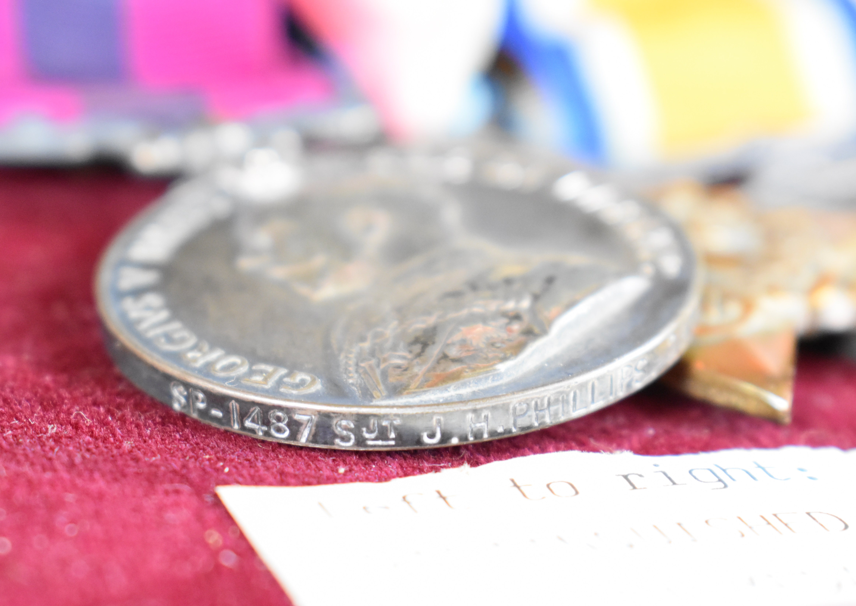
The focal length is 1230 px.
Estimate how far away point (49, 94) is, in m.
0.10
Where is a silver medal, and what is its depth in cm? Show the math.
Location: (395, 295)
Endpoints: (100, 304), (695, 291)
Span in the image = sqrt((695 - 100)^2 + (304 - 291)^2) = 595 px
Physical span: about 3.6 cm
Distance = focal length * physical span / span in the image = 1230 * 3.6 / 595 = 7.4 cm
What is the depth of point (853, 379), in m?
0.08
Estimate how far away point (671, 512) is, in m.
0.07
